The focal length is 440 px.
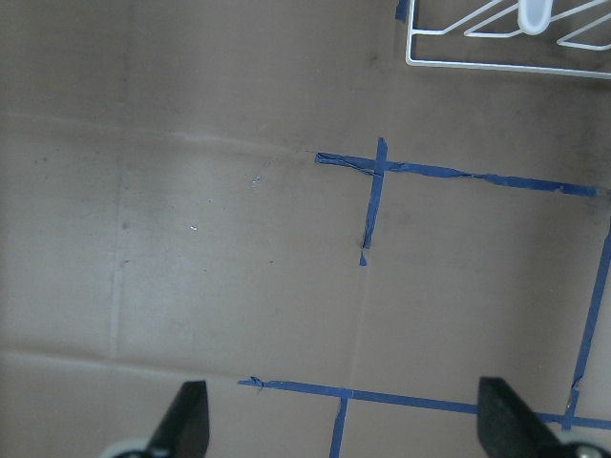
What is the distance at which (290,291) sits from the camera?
1.493 ft

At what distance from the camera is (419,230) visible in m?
0.444

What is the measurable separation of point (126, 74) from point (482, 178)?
14.14 inches

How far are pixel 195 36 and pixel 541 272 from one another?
0.411 metres

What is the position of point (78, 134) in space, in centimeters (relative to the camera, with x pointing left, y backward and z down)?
(22.4, -43.4, -9.3)

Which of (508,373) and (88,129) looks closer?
(88,129)

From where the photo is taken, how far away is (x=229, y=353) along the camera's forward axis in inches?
18.35

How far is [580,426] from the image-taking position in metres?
0.472

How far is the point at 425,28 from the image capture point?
0.414m

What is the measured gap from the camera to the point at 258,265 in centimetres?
45.2

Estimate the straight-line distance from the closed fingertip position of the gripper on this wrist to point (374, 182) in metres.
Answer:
0.301

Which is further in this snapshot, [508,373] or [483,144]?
[508,373]

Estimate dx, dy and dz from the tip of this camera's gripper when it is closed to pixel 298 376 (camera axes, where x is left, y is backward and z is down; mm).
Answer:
(22, -308, 98)

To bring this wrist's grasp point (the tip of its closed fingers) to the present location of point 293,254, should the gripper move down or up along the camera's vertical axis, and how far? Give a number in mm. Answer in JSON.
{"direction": "up", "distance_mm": 32}

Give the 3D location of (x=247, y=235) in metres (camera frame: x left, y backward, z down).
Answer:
(0.060, -0.447, 0.006)

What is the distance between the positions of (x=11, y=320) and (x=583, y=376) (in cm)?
60.3

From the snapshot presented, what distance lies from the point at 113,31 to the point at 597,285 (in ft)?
1.764

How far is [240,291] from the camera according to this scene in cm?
45.6

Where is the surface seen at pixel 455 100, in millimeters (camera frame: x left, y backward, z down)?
(-142, -425, -123)

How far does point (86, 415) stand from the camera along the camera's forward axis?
479 millimetres

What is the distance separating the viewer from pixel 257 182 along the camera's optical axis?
0.439 m

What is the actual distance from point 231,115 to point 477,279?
294 mm

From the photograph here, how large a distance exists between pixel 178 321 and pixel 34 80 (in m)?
0.274

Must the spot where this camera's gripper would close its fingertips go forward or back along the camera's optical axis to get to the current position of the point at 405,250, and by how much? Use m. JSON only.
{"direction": "forward", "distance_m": 0.287}
